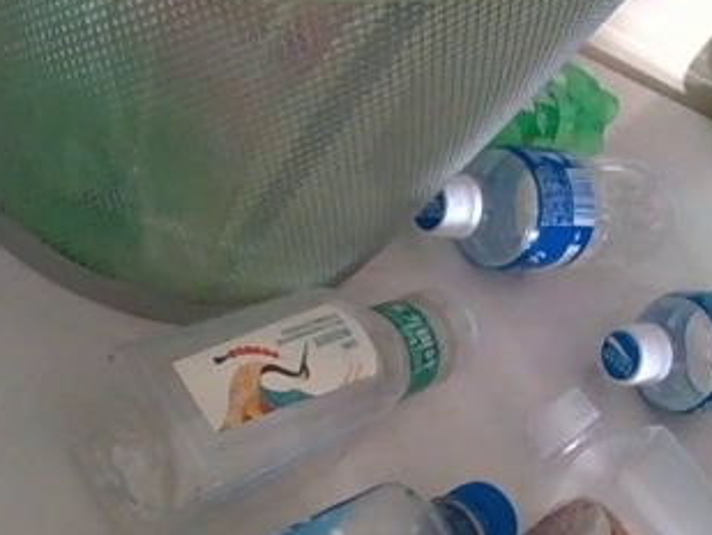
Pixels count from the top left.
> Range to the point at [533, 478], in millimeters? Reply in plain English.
The camera is separated from the point at [533, 478] by 405 mm.
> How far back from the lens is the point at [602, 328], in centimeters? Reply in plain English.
From where the picture was taken, the point at [602, 328] is about 49.5 cm away.
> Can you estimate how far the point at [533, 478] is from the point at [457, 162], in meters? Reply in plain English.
distance from the point at [457, 162] to the point at [533, 478] is roughly 0.158 m
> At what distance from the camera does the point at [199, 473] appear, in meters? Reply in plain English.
The point at [199, 473] has a depth from the camera of 0.266 m.
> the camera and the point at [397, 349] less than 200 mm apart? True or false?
False
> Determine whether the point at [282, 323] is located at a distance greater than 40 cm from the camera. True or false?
False
